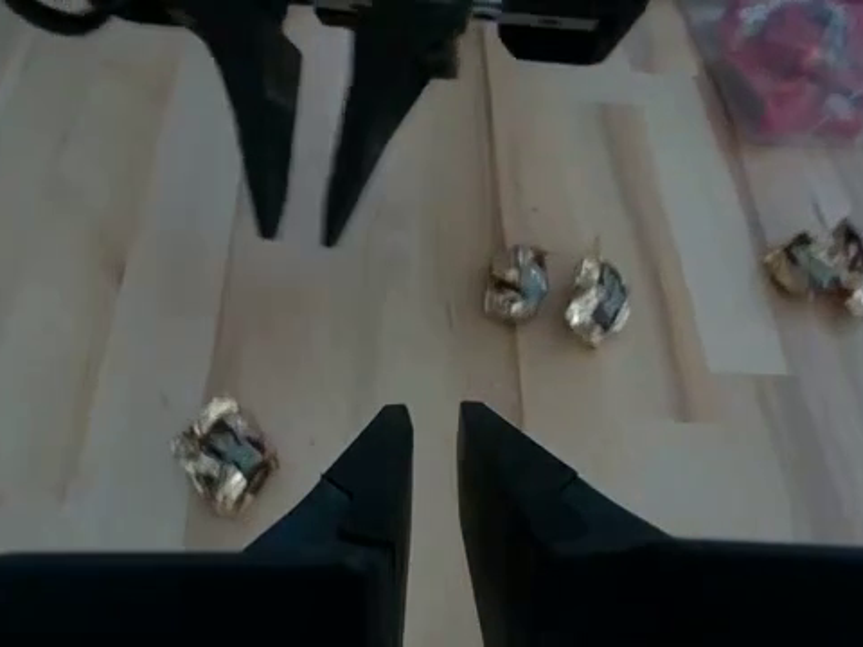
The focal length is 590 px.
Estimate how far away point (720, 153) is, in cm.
34.1
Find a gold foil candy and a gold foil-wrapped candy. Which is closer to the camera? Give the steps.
Gold foil candy: at (599, 306), depth ~ 26.3 cm
Gold foil-wrapped candy: at (223, 452), depth ~ 22.5 cm
Depths: 22.5 < 26.3
Closer to the camera: gold foil-wrapped candy
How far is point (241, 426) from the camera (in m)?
0.236
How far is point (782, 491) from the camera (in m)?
0.250
